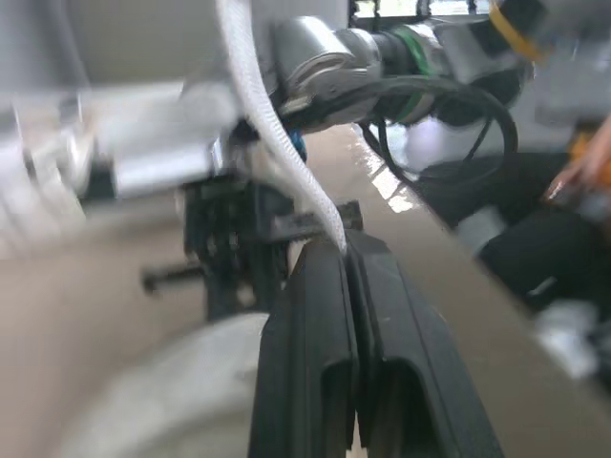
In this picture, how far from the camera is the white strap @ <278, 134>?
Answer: about 7.4 cm
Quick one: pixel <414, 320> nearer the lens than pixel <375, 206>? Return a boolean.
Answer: true
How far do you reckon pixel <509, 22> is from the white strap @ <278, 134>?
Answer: about 27.0 cm
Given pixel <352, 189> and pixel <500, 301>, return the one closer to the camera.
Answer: pixel <500, 301>
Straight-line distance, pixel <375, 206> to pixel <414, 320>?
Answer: about 28.3 cm
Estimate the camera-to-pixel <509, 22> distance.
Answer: about 26.3 cm
